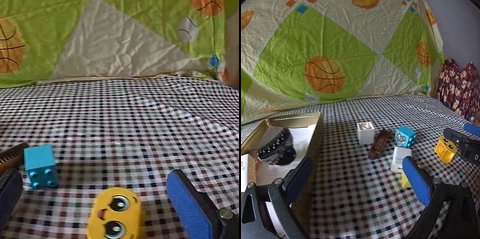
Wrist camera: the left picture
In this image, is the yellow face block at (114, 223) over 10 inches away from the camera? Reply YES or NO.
NO
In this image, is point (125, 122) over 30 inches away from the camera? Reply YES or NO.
NO
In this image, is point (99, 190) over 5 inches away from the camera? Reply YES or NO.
YES
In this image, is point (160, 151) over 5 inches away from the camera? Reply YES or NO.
YES
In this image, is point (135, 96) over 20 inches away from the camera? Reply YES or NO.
NO
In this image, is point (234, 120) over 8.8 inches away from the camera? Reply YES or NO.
YES
